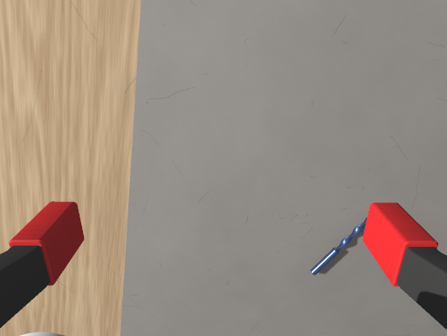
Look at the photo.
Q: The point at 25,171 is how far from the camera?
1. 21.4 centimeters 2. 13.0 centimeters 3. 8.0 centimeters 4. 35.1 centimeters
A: 1.
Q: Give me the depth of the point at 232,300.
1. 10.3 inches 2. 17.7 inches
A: 1.
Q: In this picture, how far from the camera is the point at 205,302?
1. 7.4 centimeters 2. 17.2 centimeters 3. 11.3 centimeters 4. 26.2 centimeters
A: 4.
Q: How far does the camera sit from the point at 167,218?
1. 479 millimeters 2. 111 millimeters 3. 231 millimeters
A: 3.
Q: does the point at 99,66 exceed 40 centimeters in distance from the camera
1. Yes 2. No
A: 2.
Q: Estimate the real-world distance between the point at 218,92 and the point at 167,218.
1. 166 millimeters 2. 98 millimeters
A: 2.
